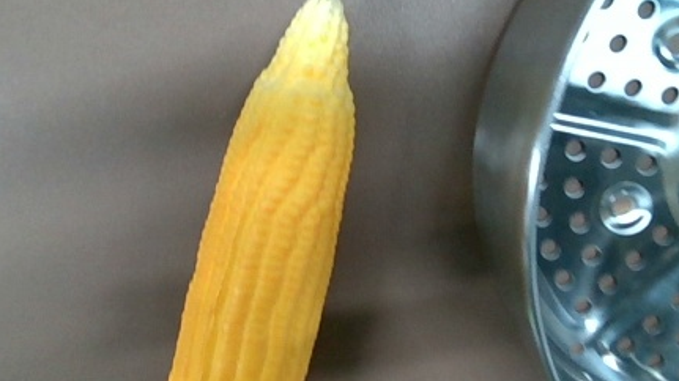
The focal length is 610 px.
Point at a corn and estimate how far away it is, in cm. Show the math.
Position in the image: (270, 235)
Edges: (202, 241), (330, 273)
Size in the image = √((330 - 202)² + (273 - 241)²) = 132 px
Real size ≈ 4.6 cm
Depth = focal length · real size / size in the image = 610 · 4.6 / 132 = 21.3 cm
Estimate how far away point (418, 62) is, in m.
0.223
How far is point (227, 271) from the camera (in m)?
0.204
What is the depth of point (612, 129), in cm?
22.6
